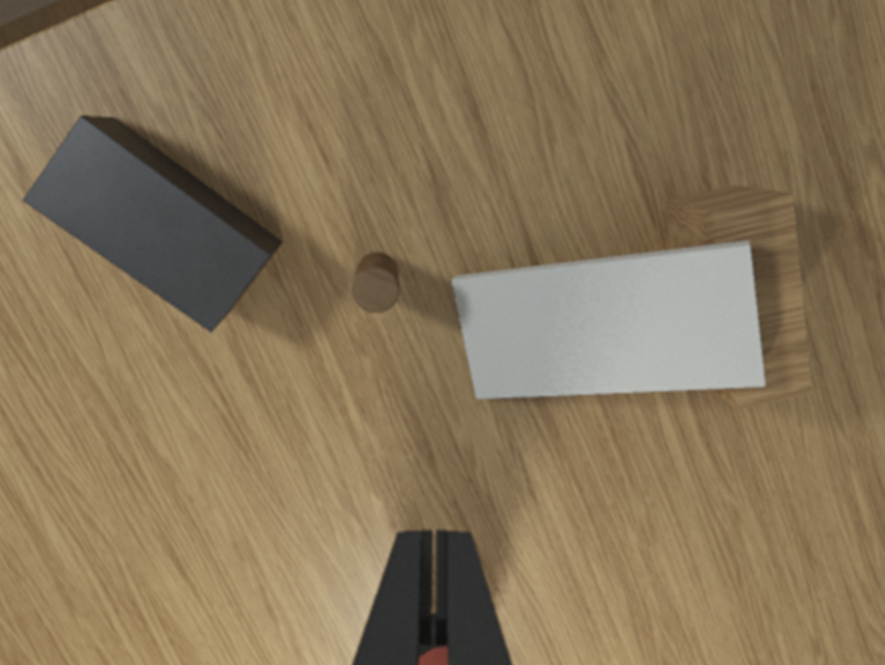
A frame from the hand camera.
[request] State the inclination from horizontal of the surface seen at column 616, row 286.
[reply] ~25°
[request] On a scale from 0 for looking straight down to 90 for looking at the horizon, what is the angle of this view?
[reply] ~16°
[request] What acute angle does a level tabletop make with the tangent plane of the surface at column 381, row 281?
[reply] ~1°
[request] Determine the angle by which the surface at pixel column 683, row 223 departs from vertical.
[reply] ~0°
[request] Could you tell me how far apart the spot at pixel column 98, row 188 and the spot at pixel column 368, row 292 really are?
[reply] ~17.1 centimeters
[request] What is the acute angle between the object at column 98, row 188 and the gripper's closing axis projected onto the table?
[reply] ~39°
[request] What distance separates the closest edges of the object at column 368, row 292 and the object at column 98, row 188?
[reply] ~5.3 centimeters
